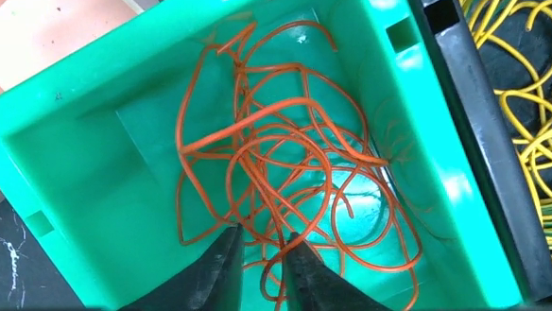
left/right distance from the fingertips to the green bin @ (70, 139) 65mm to the left
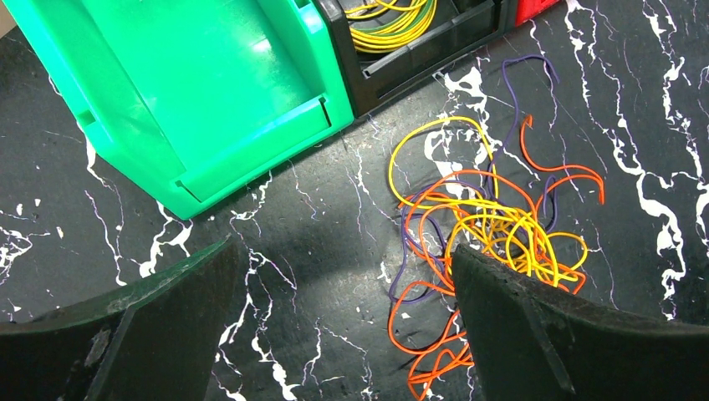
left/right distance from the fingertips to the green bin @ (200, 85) 96mm to the left
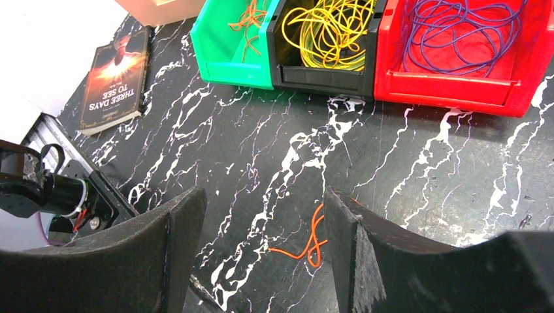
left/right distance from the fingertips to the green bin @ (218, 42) 72mm to the left
